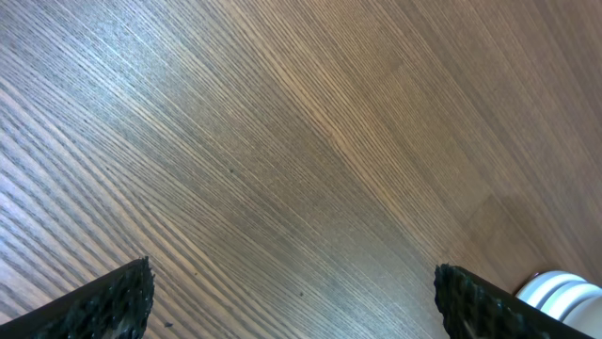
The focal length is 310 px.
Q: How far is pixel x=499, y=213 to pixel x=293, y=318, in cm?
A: 23.2 cm
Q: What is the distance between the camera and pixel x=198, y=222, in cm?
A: 20.5 cm
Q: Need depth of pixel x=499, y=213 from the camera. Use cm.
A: 31.0 cm
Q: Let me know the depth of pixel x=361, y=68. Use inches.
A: 9.7 in
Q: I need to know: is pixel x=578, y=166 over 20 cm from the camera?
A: yes
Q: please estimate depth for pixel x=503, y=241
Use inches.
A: 12.4 in
